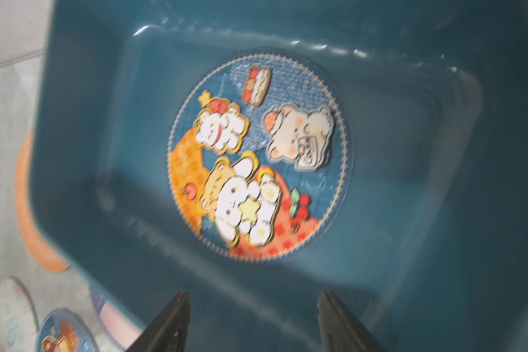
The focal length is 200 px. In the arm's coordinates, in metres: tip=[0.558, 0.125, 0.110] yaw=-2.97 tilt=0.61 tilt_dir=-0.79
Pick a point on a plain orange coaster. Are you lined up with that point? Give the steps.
Plain orange coaster: pixel (40, 250)
Going straight down, the gripper lands at: (291, 249)
Gap right in the picture ≈ -0.421 m
Gap up in the picture ≈ -0.050 m
Picture right, in the arm's axes = (cos(yaw), sin(yaw)) = (cos(-2.97), sin(-2.97)) = (-0.985, -0.171)
Picture up, in the arm's axes = (-sin(yaw), cos(yaw)) = (0.171, -0.985)
Move = gap right * picture right + gap up * picture up = -0.421 * (-0.985, -0.171) + (-0.050) * (0.171, -0.985) = (0.406, 0.121) m
Goal = tip + move = (0.558, 0.125) + (0.406, 0.121) = (0.964, 0.246) m
Distance to move = sqrt(0.406^2 + 0.121^2) = 0.424 m
Lined up (within 0.02 m)? 0.424 >= 0.02, so no
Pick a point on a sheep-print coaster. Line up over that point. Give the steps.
Sheep-print coaster: pixel (261, 144)
Going straight down, the gripper lands at: (291, 249)
Gap right in the picture ≈ -0.026 m
Gap up in the picture ≈ 0.086 m
Picture right, in the arm's axes = (cos(yaw), sin(yaw)) = (cos(-2.97), sin(-2.97)) = (-0.985, -0.171)
Picture up, in the arm's axes = (-sin(yaw), cos(yaw)) = (0.171, -0.985)
Move = gap right * picture right + gap up * picture up = -0.026 * (-0.985, -0.171) + 0.086 * (0.171, -0.985) = (0.040, -0.080) m
Goal = tip + move = (0.558, 0.125) + (0.040, -0.080) = (0.598, 0.045) m
Distance to move = sqrt(0.040^2 + (-0.080)^2) = 0.089 m
Lined up already (within 0.02 m)? 0.089 >= 0.02, so no
